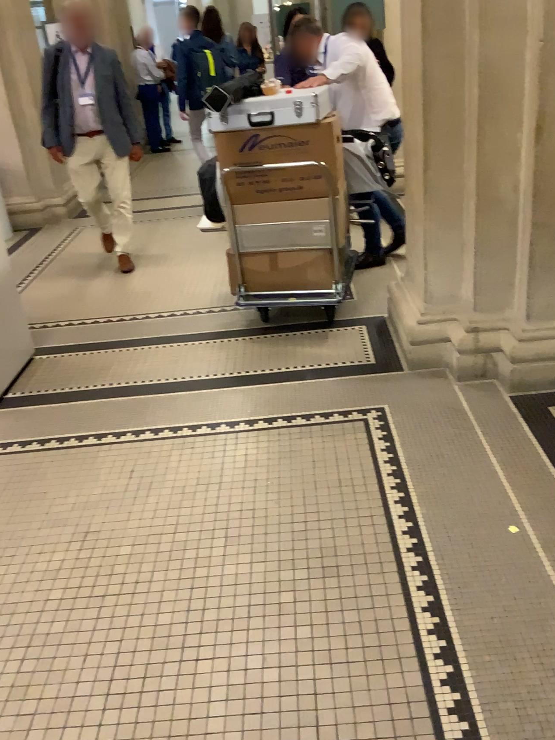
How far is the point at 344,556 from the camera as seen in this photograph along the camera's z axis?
2172mm

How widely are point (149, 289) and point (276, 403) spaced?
1946mm

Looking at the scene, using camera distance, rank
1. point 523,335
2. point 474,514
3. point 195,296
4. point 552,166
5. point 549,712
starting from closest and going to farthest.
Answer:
point 549,712 < point 474,514 < point 552,166 < point 523,335 < point 195,296

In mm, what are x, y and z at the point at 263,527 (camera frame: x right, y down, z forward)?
(-48, 531, 2344)

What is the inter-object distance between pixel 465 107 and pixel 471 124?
69 millimetres

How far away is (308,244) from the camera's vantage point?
3584 millimetres

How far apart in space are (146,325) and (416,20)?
2209mm

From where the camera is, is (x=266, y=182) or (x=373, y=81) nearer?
(x=266, y=182)

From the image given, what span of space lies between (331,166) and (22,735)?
273cm

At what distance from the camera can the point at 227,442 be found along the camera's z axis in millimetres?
2859

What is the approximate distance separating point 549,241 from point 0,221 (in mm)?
2602

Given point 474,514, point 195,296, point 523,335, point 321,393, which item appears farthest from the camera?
point 195,296

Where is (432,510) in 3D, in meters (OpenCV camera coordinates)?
(0.52, 0.47, 2.32)

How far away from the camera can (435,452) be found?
2.62 metres

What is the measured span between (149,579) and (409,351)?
5.69 ft

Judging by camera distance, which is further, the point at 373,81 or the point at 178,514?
the point at 373,81

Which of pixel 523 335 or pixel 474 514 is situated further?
pixel 523 335

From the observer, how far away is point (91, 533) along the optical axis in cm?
240

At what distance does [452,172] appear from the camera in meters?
2.89

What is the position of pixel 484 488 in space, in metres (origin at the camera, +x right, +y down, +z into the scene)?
(0.72, 0.41, 2.40)

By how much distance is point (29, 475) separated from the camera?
9.11 ft

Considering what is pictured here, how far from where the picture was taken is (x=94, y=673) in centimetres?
186

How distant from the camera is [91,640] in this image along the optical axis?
6.44ft
